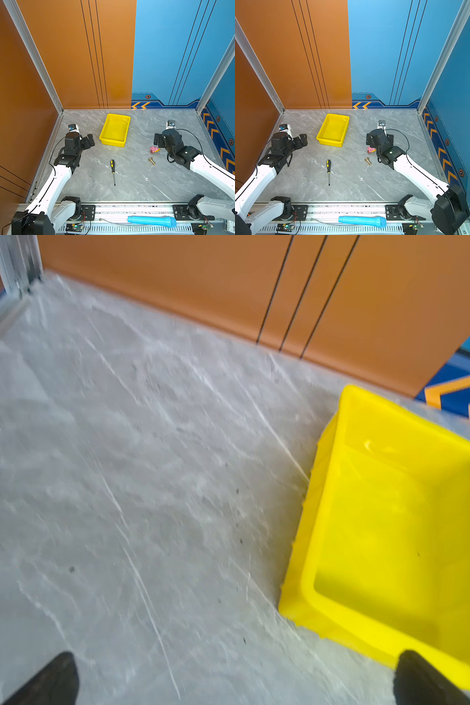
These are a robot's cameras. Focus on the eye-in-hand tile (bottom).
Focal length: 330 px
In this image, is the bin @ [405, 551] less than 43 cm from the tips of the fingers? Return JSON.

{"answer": true}

